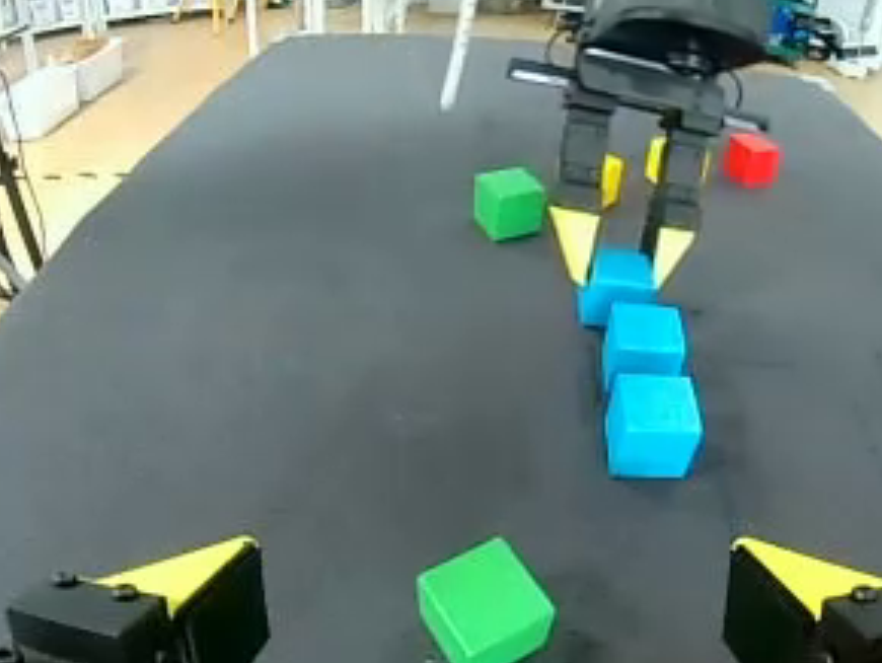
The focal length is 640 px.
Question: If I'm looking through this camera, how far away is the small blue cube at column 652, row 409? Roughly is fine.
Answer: Approximately 236 mm

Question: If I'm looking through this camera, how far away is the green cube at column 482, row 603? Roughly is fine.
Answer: Approximately 170 mm

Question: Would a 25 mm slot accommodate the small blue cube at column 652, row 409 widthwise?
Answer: No

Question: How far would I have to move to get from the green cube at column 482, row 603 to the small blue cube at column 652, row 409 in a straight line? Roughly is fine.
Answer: Approximately 102 mm

